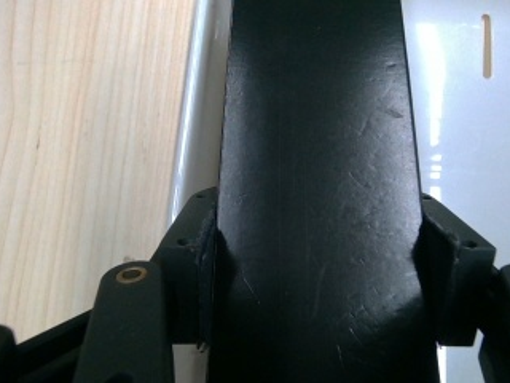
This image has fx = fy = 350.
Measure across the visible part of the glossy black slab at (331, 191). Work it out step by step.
True size: about 4.9 cm
Edge pixels: (220, 191), (418, 191)
Apparent size = 418 - 220 = 198 px
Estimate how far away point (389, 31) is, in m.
0.100
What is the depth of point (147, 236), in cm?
17.4
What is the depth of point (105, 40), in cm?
18.8
